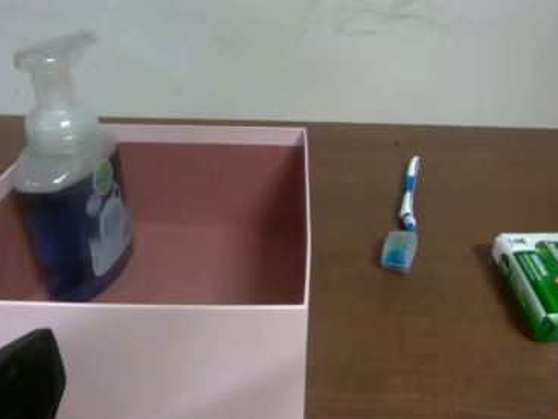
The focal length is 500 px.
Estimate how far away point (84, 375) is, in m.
0.232
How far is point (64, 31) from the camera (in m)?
0.580
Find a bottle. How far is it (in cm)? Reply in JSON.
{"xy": [67, 177], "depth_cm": 29.7}
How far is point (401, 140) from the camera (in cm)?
58.7
